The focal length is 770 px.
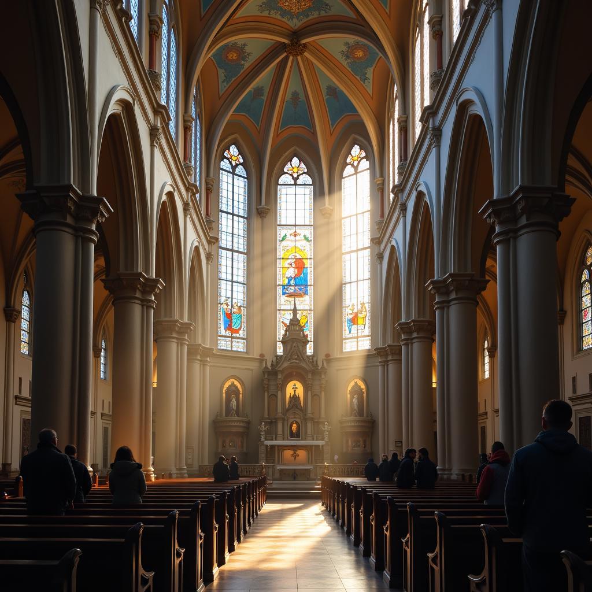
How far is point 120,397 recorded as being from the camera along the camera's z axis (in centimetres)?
1934

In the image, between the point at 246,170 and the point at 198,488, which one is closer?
the point at 198,488

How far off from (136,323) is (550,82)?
450 inches

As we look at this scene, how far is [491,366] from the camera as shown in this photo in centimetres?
3444

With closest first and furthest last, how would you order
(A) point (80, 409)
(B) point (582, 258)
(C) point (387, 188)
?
(A) point (80, 409)
(B) point (582, 258)
(C) point (387, 188)

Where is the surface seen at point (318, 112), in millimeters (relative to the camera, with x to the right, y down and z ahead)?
(1121, -9008, 38031)

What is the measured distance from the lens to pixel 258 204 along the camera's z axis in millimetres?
39500

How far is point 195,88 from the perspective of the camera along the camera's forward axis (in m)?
31.8

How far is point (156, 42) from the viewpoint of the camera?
2178 centimetres

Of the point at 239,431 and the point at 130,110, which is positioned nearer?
the point at 130,110

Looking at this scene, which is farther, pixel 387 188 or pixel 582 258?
pixel 387 188

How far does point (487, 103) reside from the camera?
15.9 metres

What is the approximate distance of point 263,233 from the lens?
39500 mm

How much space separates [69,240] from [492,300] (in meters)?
24.3

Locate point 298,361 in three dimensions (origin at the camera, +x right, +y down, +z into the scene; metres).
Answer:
(0.10, 3.06, 36.44)

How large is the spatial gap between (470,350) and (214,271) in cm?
1974

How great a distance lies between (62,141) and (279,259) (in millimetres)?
26465

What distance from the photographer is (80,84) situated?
13.9m

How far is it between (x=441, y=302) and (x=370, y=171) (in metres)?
19.3

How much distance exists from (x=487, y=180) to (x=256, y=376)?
20.5 m

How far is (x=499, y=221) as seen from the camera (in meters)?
13.9

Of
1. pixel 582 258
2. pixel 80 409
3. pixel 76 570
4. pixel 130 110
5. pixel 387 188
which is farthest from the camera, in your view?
pixel 387 188

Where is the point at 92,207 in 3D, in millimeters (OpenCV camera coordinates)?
(-3591, -1568, 13695)
